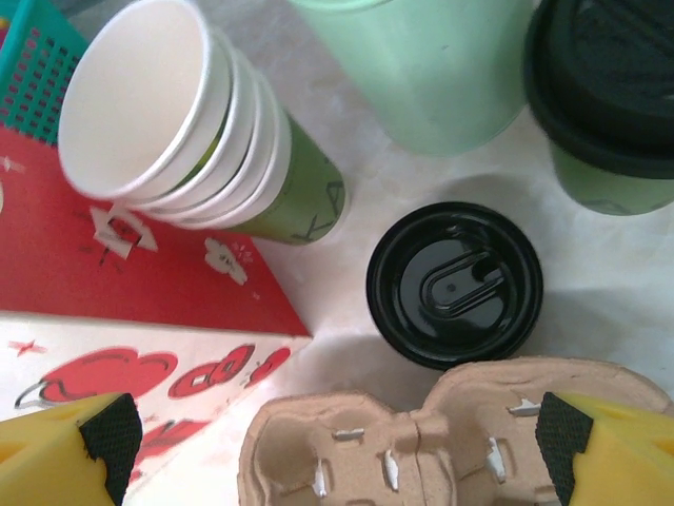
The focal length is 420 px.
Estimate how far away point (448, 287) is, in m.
0.230
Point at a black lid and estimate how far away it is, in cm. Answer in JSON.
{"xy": [455, 278], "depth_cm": 23.0}
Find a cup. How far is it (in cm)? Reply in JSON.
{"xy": [434, 63], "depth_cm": 18.1}
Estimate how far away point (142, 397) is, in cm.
20.6
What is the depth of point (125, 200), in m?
0.168
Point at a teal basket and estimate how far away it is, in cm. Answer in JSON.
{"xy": [43, 47], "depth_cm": 36.6}
